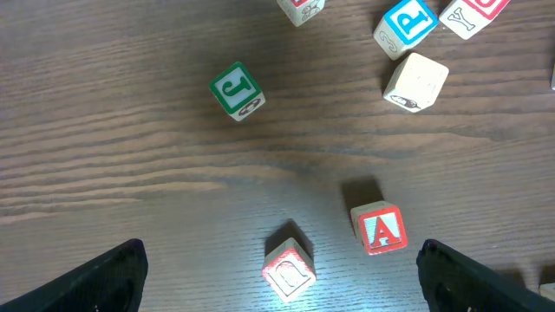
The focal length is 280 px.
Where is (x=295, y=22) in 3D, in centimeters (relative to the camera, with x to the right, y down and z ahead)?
(1.3, -10.9, 22.8)

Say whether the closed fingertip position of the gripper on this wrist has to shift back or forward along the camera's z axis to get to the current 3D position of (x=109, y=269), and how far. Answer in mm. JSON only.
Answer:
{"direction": "back", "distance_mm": 18}

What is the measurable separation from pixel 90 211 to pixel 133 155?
0.200 ft

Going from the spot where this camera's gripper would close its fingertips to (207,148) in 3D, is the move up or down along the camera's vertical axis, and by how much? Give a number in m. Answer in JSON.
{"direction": "up", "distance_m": 0.040}

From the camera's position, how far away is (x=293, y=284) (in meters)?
0.200

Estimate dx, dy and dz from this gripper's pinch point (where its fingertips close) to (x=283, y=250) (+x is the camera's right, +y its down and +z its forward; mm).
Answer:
(4, 35, 112)

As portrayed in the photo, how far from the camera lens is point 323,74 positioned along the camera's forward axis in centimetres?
23.4

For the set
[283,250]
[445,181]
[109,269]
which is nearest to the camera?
[109,269]

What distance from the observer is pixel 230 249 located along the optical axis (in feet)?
0.765

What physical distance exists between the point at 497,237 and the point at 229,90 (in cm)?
24.1

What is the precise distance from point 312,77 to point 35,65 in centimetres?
24.5

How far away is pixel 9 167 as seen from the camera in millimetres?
245

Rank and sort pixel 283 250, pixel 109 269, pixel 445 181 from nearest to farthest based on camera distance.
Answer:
pixel 109 269 → pixel 283 250 → pixel 445 181

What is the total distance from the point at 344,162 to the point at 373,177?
0.086 ft

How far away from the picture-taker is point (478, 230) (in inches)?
8.84

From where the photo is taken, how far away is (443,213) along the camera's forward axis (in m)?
0.226

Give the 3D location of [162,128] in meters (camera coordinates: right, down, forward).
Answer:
(-0.099, -0.024, 0.239)

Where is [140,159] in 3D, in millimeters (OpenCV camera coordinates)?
(-118, 3, 239)

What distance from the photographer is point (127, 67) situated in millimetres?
243

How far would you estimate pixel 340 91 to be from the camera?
0.233m

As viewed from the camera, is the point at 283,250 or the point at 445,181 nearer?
the point at 283,250

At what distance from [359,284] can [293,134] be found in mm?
133

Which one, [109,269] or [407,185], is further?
[407,185]

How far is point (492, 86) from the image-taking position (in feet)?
0.747

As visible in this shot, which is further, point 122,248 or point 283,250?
point 283,250

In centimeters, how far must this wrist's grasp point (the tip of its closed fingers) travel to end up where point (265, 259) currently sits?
13.4

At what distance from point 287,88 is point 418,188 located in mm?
135
